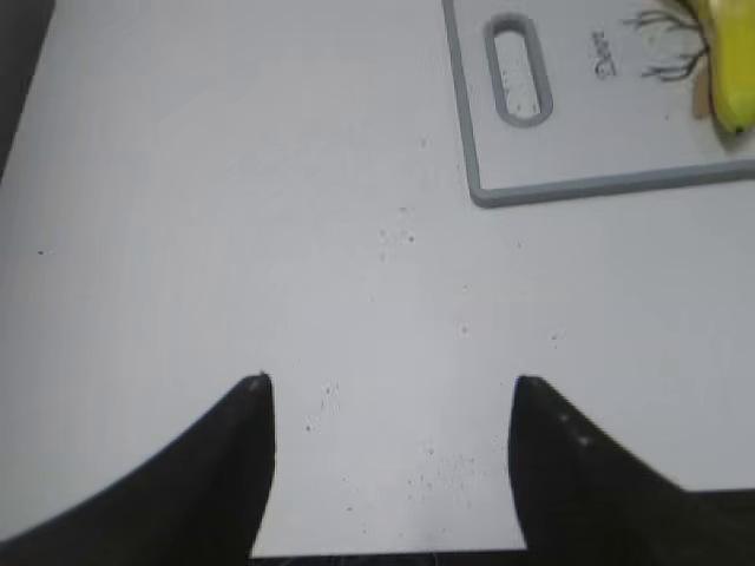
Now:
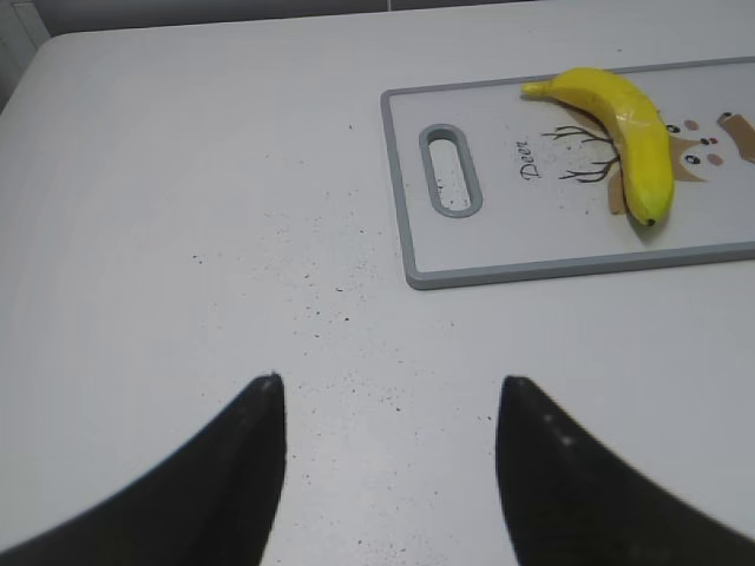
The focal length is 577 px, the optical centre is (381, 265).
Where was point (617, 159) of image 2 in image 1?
[705, 52]
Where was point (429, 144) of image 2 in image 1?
[495, 37]
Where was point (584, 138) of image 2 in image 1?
[669, 26]
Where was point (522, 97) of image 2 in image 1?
out of view
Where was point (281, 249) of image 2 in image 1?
[342, 164]
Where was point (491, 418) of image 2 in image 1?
[555, 338]
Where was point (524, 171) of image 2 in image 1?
[599, 68]
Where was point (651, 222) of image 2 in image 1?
[739, 130]
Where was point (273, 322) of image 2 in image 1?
[338, 241]
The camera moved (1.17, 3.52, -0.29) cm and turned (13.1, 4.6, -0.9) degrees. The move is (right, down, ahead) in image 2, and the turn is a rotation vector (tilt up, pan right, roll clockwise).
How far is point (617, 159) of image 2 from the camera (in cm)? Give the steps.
Same point in image 1: (705, 52)
Lens distortion: small
Without the rotation = (705, 52) rotated by (-13.1, -4.6, 0.9) degrees = (634, 202)
Shift in y = 202 - 159 = 43 px
Pixels from centre = 202 - 265 = -63 px
Depth = (focal length · move down - pixels from centre · move ahead) / shift = (577 · 3.52 - (-63) · (-0.29)) / 43 = (2031.04 - 18.27) / 43 = 2012.77 / 43 = 46.8 cm
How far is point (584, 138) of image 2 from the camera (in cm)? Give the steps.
Same point in image 1: (669, 26)
Lens distortion: small
Without the rotation = (669, 26) rotated by (-13.1, -4.6, 0.9) degrees = (600, 179)
Shift in y = 179 - 138 = 41 px
Pixels from centre = 179 - 265 = -86 px
Depth = (focal length · move down - pixels from centre · move ahead) / shift = (577 · 3.52 - (-86) · (-0.29)) / 41 = (2031.04 - 24.94) / 41 = 2006.1 / 41 = 48.9 cm
